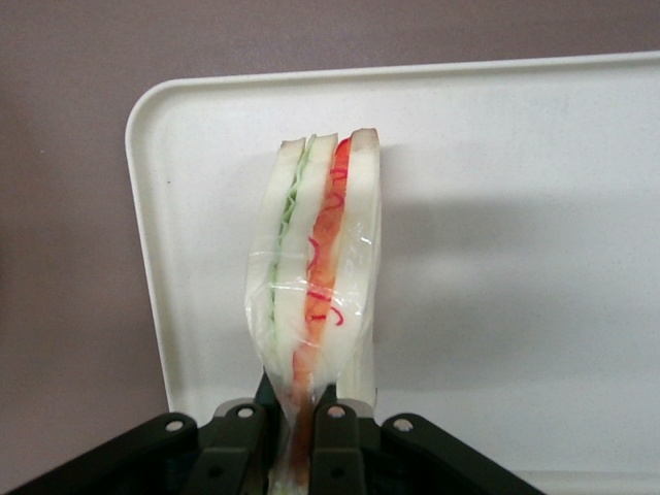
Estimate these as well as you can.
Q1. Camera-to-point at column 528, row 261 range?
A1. 22.7 centimeters from the camera.

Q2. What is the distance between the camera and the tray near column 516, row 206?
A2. Its depth is about 22.0 centimeters.

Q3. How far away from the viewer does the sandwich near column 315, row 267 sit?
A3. 13.7 centimeters, roughly.

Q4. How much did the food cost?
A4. I can't tell its price from the photo.

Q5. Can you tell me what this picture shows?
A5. A black gripper is holding a wrapped sandwich with green and orange-red fillings over a whitish tray on a brownish surface.

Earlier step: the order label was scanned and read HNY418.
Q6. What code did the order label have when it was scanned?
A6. HNY418

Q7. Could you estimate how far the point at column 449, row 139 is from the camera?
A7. It's about 21.4 centimeters away.

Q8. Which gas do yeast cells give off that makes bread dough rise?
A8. Carbon dioxide

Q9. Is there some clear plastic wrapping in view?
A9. Yes, there is.

